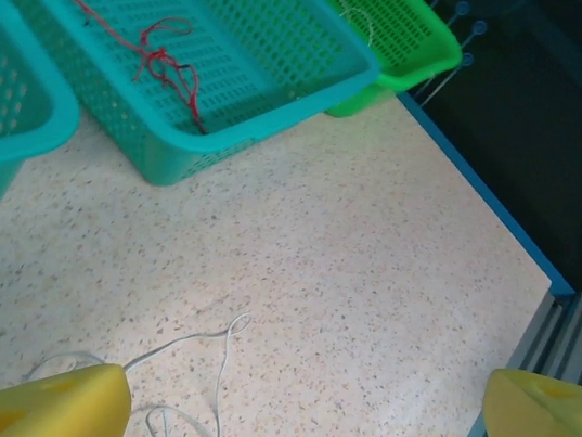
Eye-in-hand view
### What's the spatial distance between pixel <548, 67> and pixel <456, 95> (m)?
Roughly 0.125 metres.

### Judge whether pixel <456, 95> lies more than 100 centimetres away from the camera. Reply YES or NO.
NO

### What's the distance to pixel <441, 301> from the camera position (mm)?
That's 443 millimetres.

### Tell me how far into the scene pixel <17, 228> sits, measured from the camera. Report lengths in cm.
Pixel <17, 228> sits about 28.7 centimetres away.

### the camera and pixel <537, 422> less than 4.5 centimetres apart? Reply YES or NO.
NO

